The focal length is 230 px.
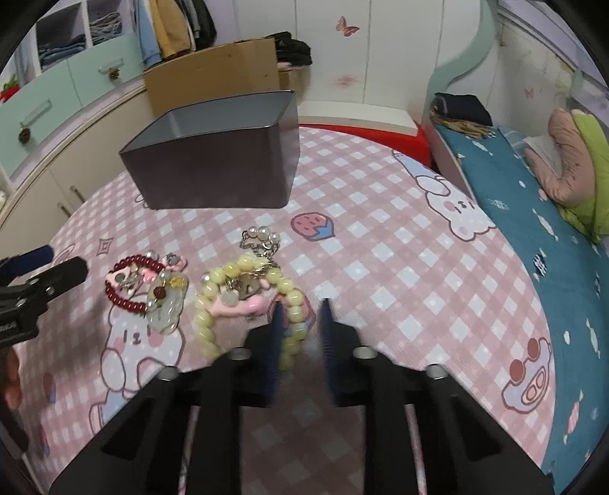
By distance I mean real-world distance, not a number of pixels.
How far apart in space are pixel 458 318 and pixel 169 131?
30.9 cm

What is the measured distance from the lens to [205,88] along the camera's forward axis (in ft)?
1.979

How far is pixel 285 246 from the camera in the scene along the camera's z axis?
0.519 feet

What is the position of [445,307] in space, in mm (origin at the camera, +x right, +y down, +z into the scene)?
(89, 34, 123)

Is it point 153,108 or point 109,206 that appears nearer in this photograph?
point 109,206

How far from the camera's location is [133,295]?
140 millimetres

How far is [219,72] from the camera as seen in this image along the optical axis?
1.811ft

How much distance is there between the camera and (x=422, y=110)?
110.6 centimetres

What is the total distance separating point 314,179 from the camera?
200mm

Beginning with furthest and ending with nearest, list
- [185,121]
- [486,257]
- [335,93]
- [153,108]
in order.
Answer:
[335,93] → [153,108] → [185,121] → [486,257]

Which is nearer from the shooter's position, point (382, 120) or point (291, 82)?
point (291, 82)

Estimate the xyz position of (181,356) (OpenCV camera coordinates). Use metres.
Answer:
(-0.069, 0.060, 0.115)

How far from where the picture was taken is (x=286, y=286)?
0.131 metres

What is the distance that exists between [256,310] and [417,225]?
0.426 ft

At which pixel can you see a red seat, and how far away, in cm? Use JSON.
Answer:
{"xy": [381, 137], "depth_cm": 100.4}

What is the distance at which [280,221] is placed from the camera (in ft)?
0.563

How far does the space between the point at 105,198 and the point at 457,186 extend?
3.457 ft

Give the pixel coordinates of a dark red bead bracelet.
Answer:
(125, 293)

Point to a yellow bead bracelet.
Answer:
(213, 304)

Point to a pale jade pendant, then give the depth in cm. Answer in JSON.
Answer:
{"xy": [167, 304], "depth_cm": 12.7}

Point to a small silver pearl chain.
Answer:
(260, 241)

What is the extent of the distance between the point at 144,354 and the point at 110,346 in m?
0.035
